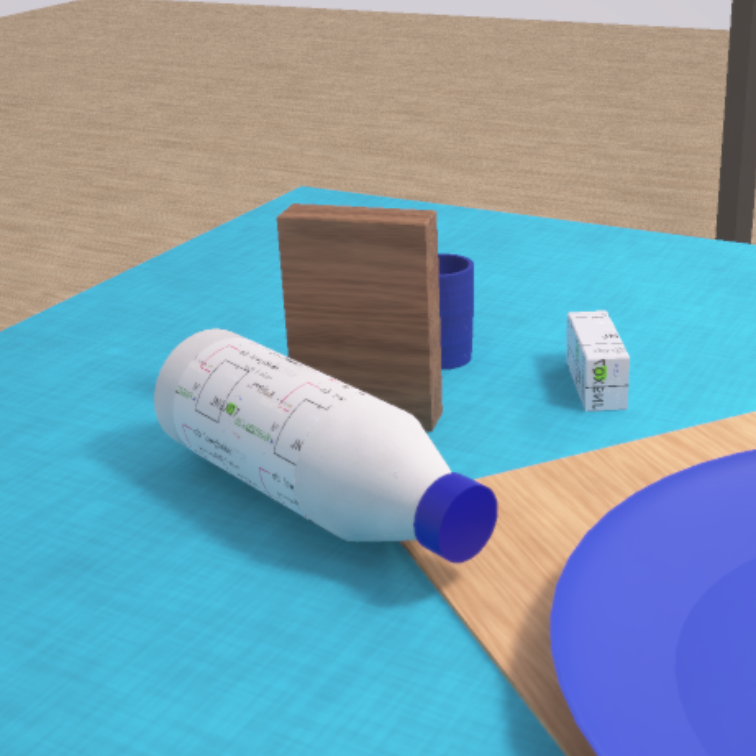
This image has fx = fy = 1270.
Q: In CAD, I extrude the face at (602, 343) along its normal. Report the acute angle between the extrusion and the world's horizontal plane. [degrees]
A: 90°
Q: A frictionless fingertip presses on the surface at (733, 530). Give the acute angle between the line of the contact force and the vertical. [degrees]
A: 20°
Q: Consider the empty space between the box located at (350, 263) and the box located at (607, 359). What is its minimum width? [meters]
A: 0.07m
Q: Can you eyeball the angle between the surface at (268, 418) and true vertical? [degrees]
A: 42°
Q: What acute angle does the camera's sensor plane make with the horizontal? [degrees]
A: 65°
